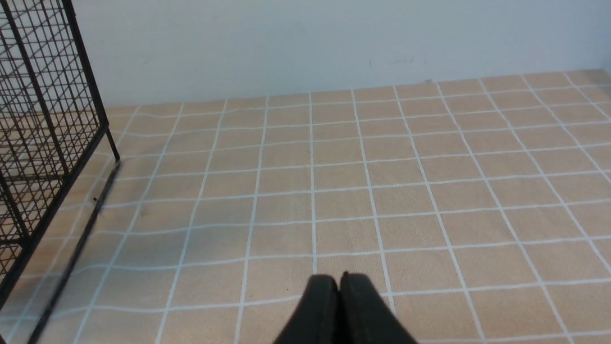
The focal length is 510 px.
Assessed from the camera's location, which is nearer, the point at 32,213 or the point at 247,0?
the point at 32,213

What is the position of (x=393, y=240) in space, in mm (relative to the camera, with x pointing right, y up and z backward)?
(63, -49, -364)

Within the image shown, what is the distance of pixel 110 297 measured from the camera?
331 millimetres

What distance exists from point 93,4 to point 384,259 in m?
0.388

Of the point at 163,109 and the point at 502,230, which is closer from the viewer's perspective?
the point at 502,230

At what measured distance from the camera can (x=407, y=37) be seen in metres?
0.555

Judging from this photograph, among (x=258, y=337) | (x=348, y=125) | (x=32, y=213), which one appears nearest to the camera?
(x=258, y=337)

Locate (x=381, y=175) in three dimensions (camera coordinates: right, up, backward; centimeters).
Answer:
(6.5, -0.3, -43.4)

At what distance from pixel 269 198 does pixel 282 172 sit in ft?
0.126

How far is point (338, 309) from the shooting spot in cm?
9.7

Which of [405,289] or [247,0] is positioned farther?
[247,0]

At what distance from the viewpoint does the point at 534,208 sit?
387 mm

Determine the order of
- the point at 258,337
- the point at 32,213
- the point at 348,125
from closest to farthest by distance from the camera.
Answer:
1. the point at 258,337
2. the point at 32,213
3. the point at 348,125

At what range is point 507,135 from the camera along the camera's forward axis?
479 mm

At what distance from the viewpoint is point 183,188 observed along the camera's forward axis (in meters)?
0.433

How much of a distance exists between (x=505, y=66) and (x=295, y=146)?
10.85 inches

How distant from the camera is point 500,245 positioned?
355 mm

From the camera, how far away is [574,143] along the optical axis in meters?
0.461

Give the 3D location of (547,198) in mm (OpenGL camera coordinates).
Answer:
(189, -20, -397)

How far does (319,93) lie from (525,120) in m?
0.219

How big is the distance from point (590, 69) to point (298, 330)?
0.619m

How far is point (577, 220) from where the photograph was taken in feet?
1.228

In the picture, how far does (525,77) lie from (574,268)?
1.019 ft
